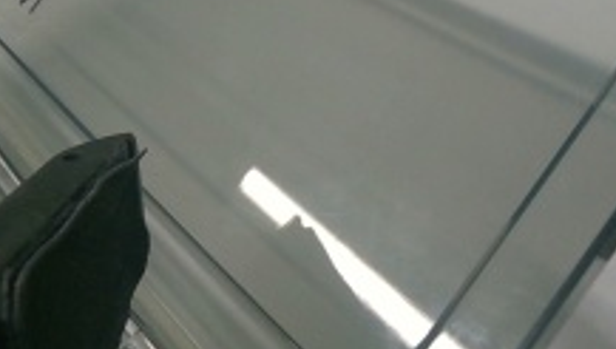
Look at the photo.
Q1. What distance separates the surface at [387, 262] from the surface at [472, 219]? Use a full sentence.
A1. The actual distance between the surface at [387, 262] and the surface at [472, 219] is close to 2.1 centimeters.

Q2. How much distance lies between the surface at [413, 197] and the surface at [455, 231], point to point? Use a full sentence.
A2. From the surface at [413, 197] to the surface at [455, 231] it is 1.4 centimeters.

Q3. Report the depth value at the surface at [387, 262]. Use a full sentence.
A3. The distance from the camera to the surface at [387, 262] is 13.7 centimeters.

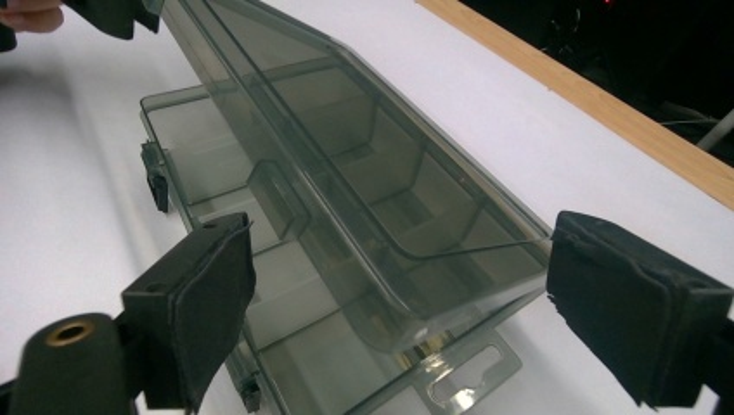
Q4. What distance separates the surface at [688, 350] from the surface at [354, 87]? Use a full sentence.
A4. The actual distance between the surface at [688, 350] and the surface at [354, 87] is close to 21.5 centimeters.

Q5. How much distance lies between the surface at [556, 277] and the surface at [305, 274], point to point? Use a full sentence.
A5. From the surface at [556, 277] to the surface at [305, 274] it is 13.3 centimeters.

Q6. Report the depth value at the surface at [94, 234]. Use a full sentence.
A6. The distance from the camera to the surface at [94, 234] is 19.5 centimeters.

